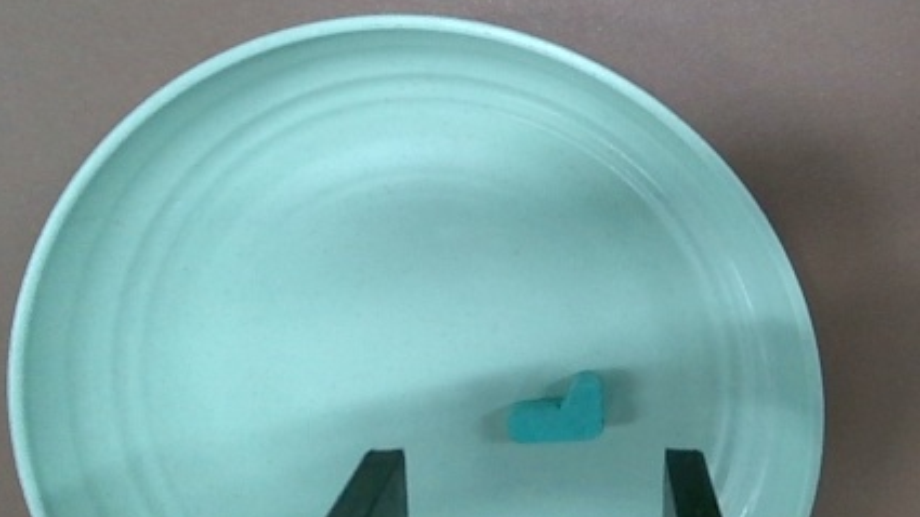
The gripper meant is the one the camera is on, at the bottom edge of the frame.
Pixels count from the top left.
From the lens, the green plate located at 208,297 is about 22 cm away.
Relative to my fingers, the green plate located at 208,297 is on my left.
